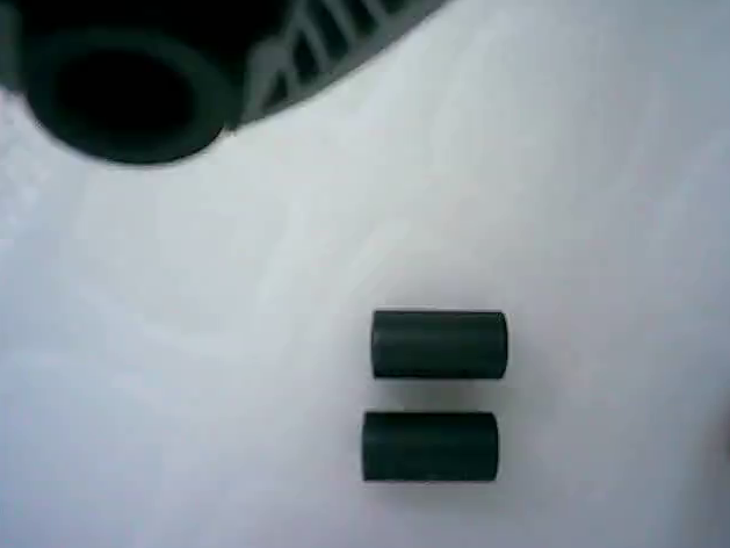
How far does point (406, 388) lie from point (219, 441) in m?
0.110

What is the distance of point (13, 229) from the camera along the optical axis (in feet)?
0.995

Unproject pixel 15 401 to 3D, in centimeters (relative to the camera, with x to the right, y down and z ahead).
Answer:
(-19.0, 6.9, 29.0)

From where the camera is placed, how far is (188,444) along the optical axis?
296mm

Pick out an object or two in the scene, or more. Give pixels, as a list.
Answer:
- black sleeve (117, 95)

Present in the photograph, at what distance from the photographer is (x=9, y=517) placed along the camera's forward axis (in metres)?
0.281

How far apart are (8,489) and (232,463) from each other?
0.117 metres

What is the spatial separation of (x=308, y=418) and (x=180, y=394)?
0.240ft

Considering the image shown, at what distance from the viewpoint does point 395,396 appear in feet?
1.009

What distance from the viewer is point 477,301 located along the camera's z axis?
0.319 m

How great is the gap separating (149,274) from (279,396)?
0.103m

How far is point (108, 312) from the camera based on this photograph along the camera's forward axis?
0.301 meters

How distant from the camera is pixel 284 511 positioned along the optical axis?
295mm

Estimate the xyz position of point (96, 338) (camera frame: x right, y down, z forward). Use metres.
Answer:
(-0.150, 0.036, 0.299)

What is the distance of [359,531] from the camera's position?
0.297 m
